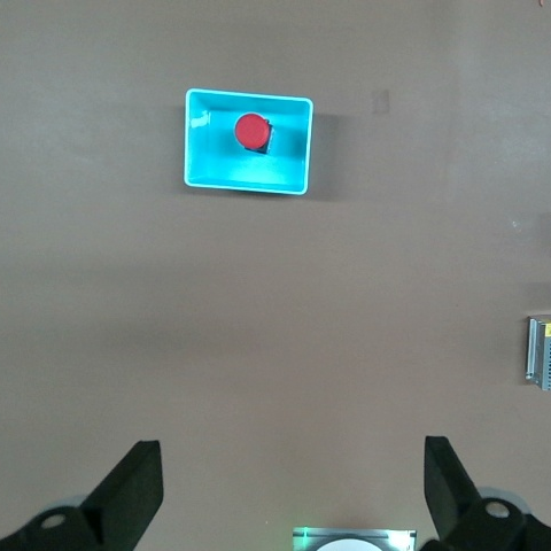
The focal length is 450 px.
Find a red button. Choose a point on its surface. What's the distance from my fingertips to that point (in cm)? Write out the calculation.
Where the fingertips would meet: pixel (295, 448), depth ≈ 16.4 cm
Red button: pixel (253, 126), depth ≈ 49.8 cm
Ahead = object depth - fingertip depth = 49.8 - 16.4 = 33.4 cm
Right of the fingertips ≈ -6.9 cm
Down from the fingertips ≈ -23.5 cm
Total distance = √(ahead² + right² + down²) = √(33.4² + (-6.9)² + (-23.5)²) = 41.4 cm
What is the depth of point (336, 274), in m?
0.617
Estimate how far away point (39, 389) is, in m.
0.647
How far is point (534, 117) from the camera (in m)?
0.577
